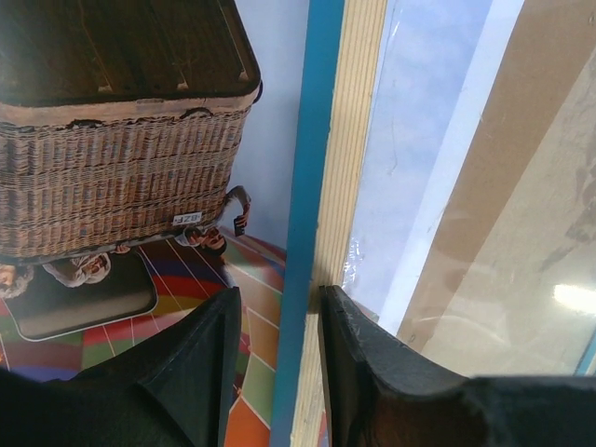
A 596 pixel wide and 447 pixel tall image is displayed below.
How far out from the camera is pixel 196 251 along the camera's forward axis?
0.461ft

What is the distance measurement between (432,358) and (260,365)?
0.122 metres

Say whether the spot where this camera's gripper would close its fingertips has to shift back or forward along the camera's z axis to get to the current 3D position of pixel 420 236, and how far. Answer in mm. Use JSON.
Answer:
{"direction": "forward", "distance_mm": 42}

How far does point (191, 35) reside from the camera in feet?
0.374

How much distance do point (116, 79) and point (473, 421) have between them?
11.5 centimetres

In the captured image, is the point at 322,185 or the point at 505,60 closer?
the point at 322,185

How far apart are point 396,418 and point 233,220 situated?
0.104 m

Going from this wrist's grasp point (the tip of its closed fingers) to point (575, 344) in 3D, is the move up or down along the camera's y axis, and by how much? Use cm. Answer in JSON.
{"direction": "down", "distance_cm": 7.8}

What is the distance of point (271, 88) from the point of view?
0.130 m

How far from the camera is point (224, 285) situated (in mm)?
152

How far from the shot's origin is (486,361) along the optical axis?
0.278 m

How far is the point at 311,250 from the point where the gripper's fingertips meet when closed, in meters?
0.021

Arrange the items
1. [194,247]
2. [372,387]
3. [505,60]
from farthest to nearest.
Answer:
1. [505,60]
2. [194,247]
3. [372,387]

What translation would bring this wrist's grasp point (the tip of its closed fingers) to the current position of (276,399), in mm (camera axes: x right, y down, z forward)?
(-3, 54, 34)

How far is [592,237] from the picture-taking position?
0.279 metres

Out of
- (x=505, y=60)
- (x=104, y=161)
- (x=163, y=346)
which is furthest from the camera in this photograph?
(x=505, y=60)

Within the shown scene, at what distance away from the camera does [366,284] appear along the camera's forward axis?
0.612 feet

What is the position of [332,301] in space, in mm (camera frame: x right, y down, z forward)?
(11, 24, 125)

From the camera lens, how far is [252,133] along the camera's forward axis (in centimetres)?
13.4

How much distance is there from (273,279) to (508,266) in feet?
0.528

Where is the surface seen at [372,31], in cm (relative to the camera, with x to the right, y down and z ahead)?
(2.3, -5.9, 12.2)

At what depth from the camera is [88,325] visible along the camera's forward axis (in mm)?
133

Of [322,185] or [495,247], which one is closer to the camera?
[322,185]

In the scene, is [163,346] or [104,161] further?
[104,161]

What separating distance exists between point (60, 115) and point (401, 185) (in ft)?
0.417

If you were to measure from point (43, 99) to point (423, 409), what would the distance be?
0.371 feet

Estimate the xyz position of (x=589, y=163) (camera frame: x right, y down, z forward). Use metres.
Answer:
(0.178, -0.037, 0.240)
